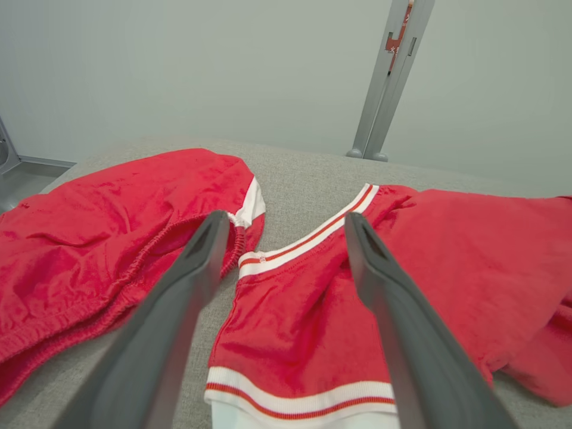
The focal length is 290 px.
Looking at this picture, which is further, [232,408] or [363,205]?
[363,205]

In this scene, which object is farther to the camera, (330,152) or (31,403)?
(330,152)

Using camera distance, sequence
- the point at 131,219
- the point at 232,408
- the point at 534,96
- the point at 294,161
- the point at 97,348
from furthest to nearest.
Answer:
the point at 534,96, the point at 294,161, the point at 131,219, the point at 97,348, the point at 232,408

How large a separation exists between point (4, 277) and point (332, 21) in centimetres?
64.0

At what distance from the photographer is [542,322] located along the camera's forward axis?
0.186 meters

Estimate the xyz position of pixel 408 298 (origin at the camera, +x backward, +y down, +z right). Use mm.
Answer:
(-72, 20, 30)

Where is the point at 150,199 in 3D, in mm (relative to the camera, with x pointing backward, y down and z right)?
(-271, -14, -128)

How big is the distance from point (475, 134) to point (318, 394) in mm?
732

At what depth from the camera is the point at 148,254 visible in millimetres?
207

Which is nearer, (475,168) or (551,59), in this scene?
(551,59)

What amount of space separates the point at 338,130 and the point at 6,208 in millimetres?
795

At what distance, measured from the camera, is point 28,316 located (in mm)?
166

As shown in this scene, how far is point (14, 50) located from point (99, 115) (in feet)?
0.759

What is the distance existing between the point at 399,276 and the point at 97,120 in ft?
2.902

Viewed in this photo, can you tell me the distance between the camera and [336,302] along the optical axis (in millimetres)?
189

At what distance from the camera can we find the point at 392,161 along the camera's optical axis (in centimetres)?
74.8

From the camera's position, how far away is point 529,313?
0.188 meters

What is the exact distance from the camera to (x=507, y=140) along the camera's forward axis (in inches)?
26.97

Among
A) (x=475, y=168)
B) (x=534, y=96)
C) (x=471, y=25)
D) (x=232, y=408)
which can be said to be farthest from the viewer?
(x=475, y=168)

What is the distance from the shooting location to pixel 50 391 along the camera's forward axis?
0.165 meters

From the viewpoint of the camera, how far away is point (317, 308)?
198mm

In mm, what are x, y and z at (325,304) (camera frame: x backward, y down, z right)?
(-196, 59, 26)
